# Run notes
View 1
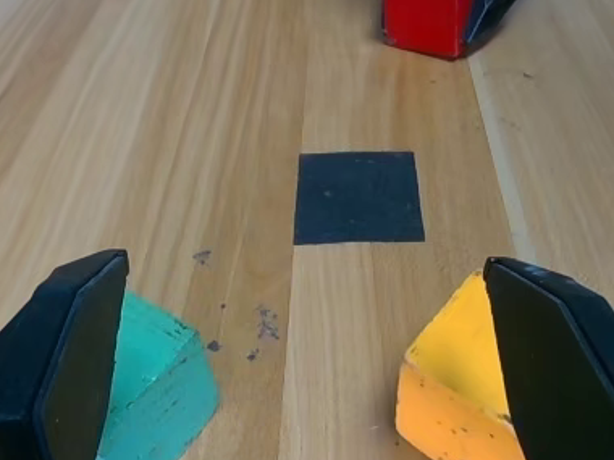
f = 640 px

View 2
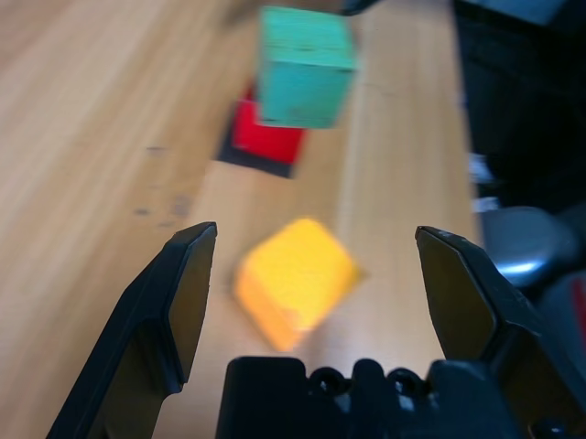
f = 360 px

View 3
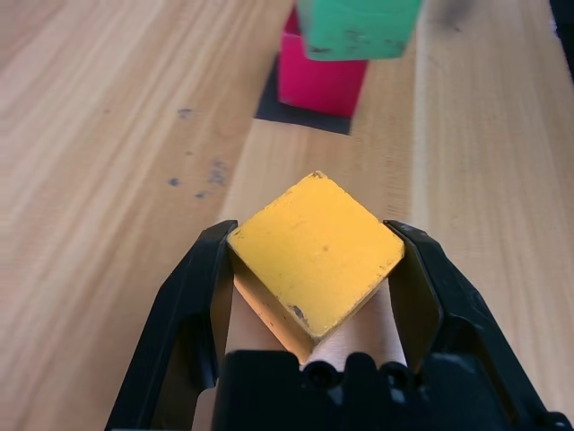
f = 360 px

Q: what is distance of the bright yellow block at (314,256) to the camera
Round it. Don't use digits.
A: nine centimetres
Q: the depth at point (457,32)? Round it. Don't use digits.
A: twenty-two centimetres
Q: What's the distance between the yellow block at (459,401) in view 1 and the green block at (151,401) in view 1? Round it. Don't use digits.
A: eight centimetres
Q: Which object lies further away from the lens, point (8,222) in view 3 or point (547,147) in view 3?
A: point (547,147) in view 3
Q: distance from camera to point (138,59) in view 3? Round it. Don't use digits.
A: nineteen centimetres
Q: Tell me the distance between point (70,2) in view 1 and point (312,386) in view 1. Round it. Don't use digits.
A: thirty-four centimetres
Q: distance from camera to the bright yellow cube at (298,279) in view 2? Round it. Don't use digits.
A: fourteen centimetres
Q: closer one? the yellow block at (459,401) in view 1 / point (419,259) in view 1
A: the yellow block at (459,401) in view 1
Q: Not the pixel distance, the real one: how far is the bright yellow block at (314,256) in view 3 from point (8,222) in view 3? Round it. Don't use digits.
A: thirteen centimetres
